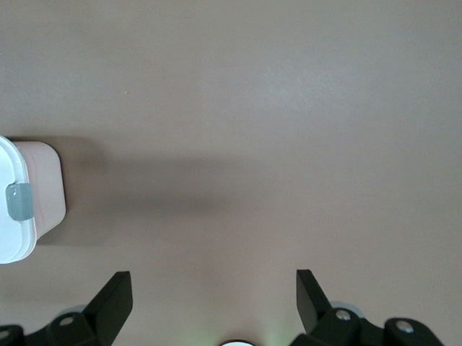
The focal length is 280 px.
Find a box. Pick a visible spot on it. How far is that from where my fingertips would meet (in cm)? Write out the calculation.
Where the fingertips would meet: pixel (214, 275), depth: about 16.4 cm
Box: pixel (29, 202), depth: about 48.0 cm
Ahead = object depth - fingertip depth = 48.0 - 16.4 = 31.6 cm
Right of the fingertips: about -34.2 cm
Down from the fingertips: about -1.1 cm
Straight-line distance = sqrt(ahead^2 + right^2 + down^2) = sqrt(31.6^2 + (-34.2)^2 + (-1.1)^2) = 46.6 cm
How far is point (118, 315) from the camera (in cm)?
13.3
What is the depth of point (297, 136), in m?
0.576
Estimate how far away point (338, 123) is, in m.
0.565
